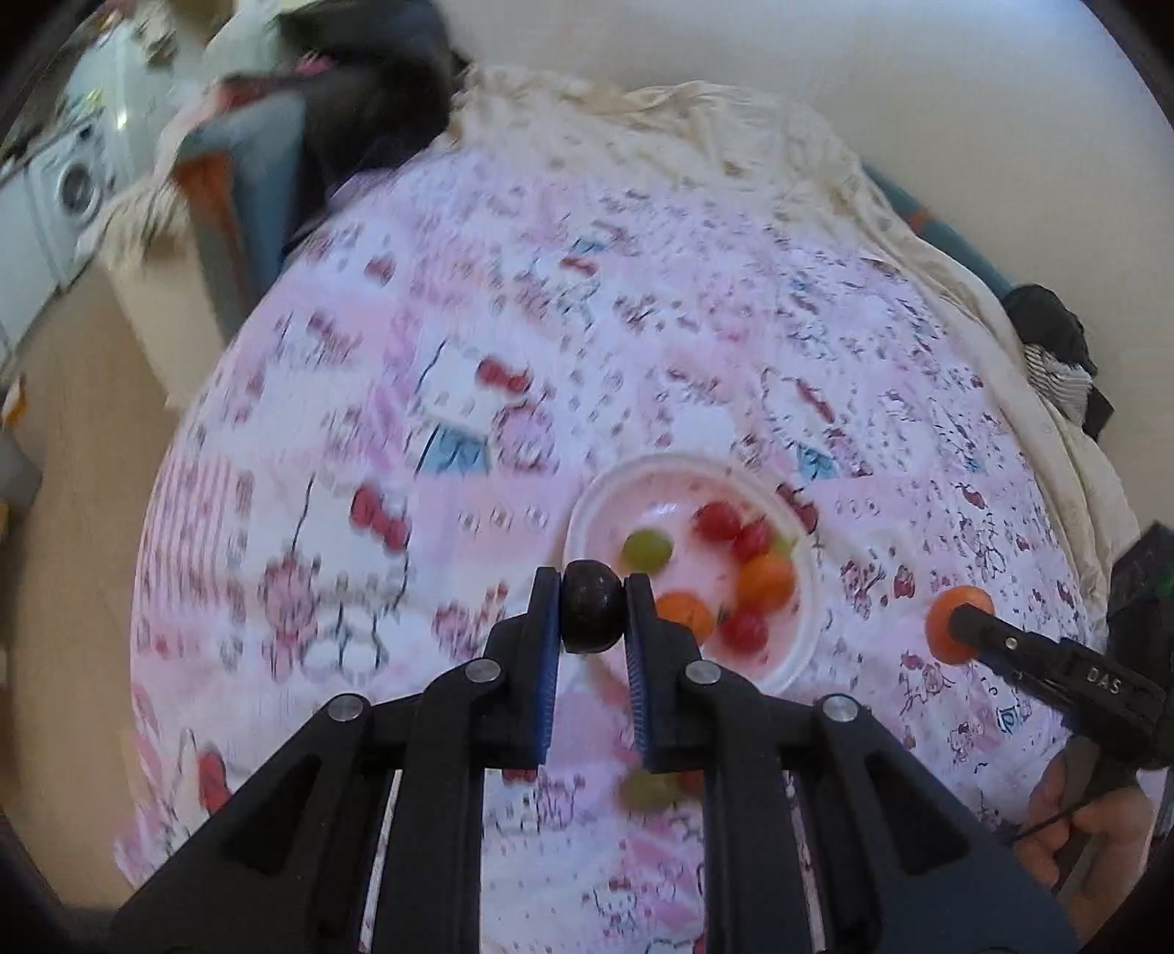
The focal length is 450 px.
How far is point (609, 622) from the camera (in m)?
0.110
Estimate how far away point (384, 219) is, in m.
0.364
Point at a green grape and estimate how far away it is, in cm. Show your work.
Position in the image: (646, 548)
Edges: (622, 547), (672, 554)
Apparent span = √((672 - 622)² + (554 - 547)²) = 50 px
Actual span ≈ 3.4 cm
Distance = focal length × actual span / apparent span = 450 × 3.4 / 50 = 30.6 cm
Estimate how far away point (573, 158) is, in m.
0.764
